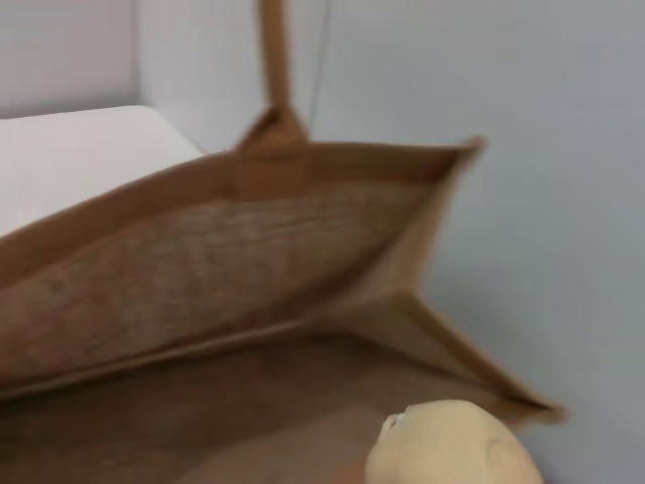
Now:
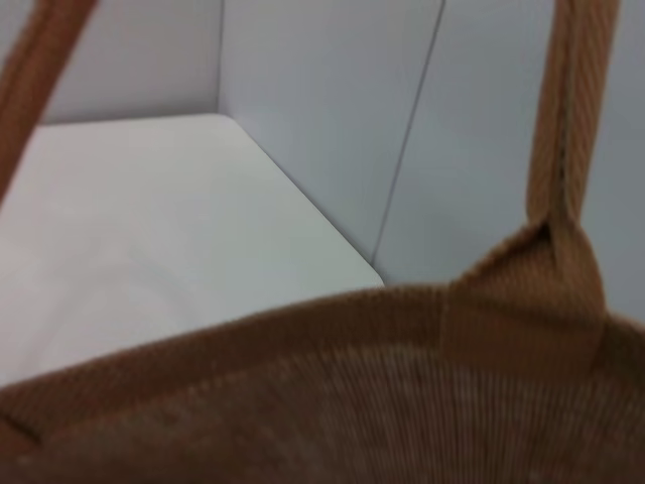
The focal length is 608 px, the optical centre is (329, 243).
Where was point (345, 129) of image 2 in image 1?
[255, 115]
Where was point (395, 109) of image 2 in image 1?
[297, 95]
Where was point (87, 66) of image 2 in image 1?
[3, 65]
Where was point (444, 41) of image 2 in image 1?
[334, 33]
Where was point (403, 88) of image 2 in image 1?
[303, 75]
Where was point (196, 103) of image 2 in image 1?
[113, 98]
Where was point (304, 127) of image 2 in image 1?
[219, 116]
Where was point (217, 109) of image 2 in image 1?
[137, 100]
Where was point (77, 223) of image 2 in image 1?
[3, 214]
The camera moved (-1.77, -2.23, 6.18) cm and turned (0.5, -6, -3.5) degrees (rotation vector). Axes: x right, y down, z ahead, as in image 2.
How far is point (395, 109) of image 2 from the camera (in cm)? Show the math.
Same point in image 1: (297, 95)
Lens distortion: small
With the camera's turn undone = (297, 95) rotated by (-0.5, 6, 3.5) degrees = (370, 101)
Disparity in x = 370 - 395 = -25 px
Pixels from centre = 370 - 329 = 41 px
Depth = (focal length * move right - pixels from centre * move ahead) / disparity = (608 * (-1.77) - 41 * 6.18) / (-25) = (-1076.16 - 253.38) / (-25) = -1329.54 / (-25) = 53.2 cm
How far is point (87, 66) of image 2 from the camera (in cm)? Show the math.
Same point in image 1: (3, 65)
Lens distortion: small
With the camera's turn undone = (3, 65) rotated by (-0.5, 6, 3.5) degrees = (92, 62)
Disparity in x = 92 - 87 = 5 px, too small to triangulate
Depth ≈ 72.0 cm
